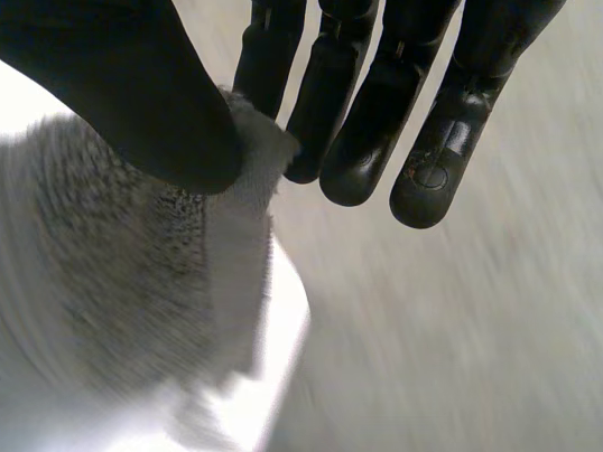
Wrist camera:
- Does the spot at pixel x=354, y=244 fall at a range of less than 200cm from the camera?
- Yes
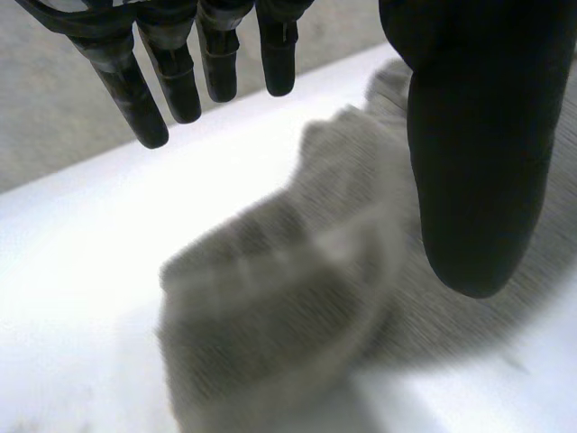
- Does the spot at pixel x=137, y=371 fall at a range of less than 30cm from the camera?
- Yes
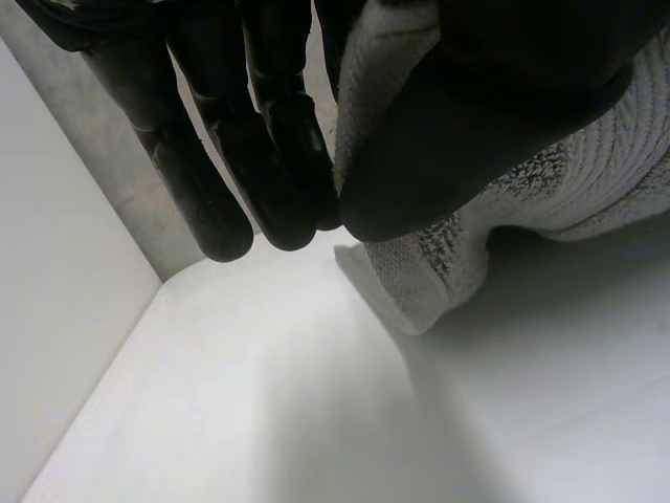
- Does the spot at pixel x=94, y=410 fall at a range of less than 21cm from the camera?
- No
